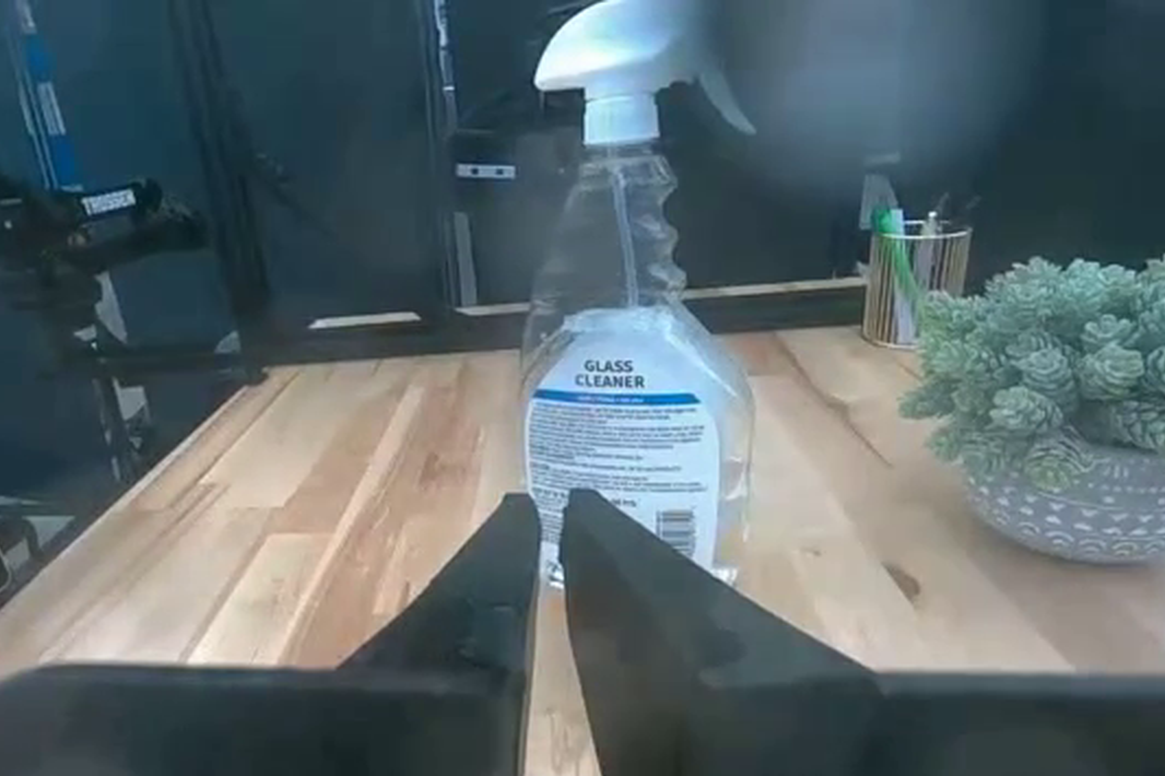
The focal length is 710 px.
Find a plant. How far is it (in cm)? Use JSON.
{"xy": [1048, 353], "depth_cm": 31.3}
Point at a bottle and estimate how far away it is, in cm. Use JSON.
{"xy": [639, 401], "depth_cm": 31.8}
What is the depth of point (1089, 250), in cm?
68.0
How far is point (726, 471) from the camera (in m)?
0.331
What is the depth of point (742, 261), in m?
0.767
